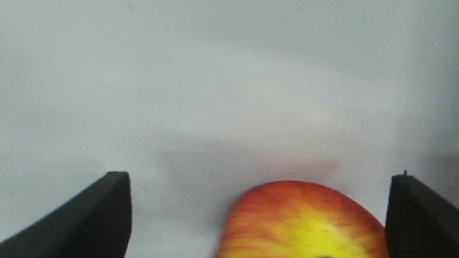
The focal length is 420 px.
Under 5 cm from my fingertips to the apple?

yes

